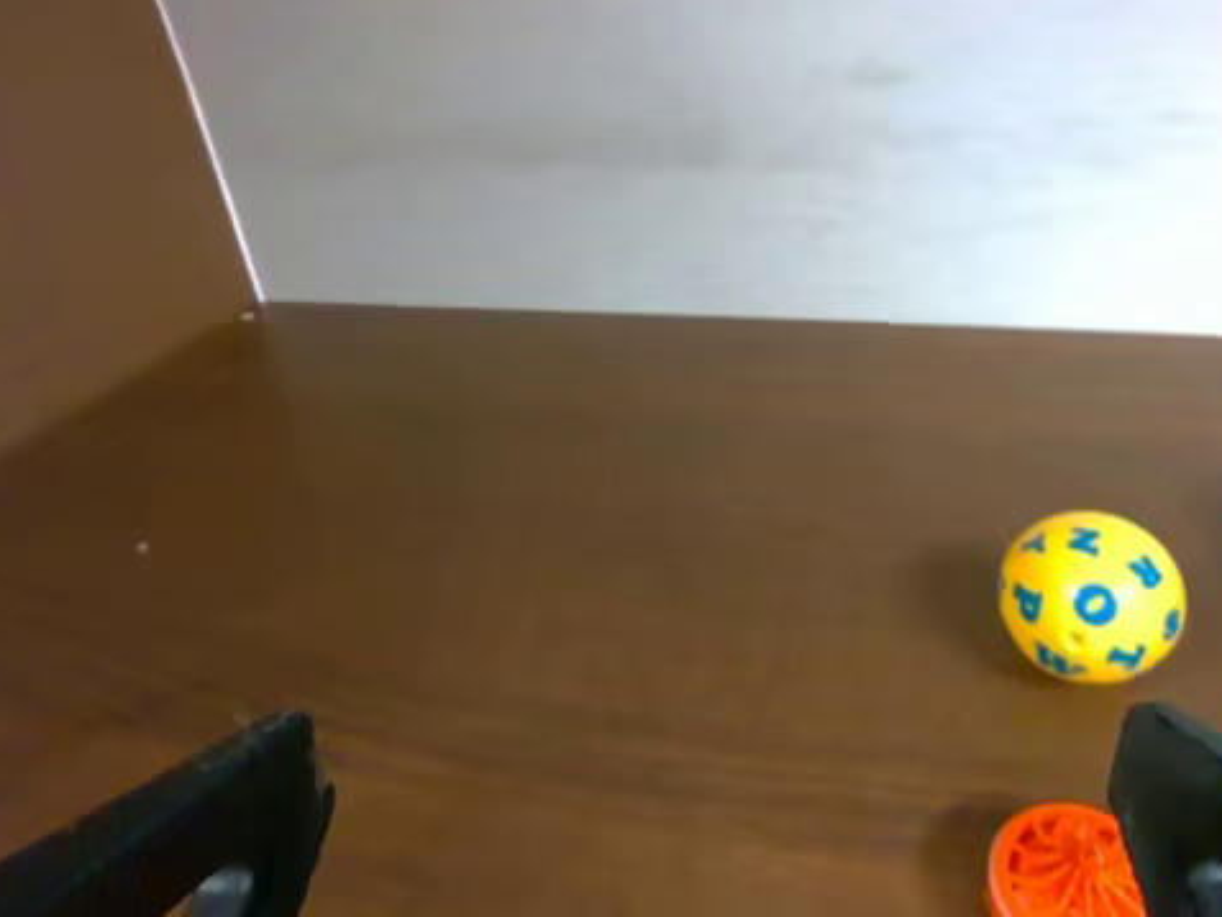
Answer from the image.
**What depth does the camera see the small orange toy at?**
235 millimetres

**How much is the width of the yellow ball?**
62 millimetres

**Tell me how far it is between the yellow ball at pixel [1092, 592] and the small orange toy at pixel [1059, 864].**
92 millimetres

